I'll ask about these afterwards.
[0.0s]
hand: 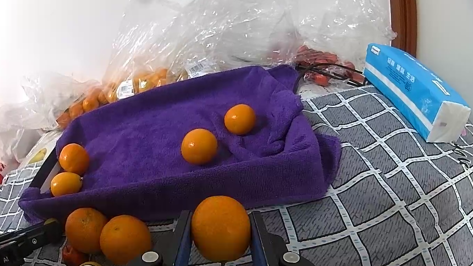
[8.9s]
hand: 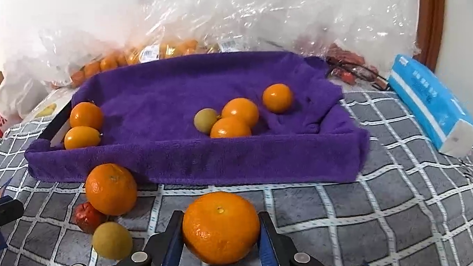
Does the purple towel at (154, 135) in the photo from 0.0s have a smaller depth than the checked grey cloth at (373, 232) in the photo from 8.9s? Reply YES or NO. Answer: NO.
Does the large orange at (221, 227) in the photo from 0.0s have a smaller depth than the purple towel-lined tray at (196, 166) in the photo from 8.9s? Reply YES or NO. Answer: YES.
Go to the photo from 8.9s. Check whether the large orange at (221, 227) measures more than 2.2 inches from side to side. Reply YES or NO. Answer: NO.
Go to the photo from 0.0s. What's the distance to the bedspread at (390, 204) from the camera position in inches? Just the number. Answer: 4.6
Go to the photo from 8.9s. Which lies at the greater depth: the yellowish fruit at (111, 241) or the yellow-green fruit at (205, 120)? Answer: yellow-green fruit
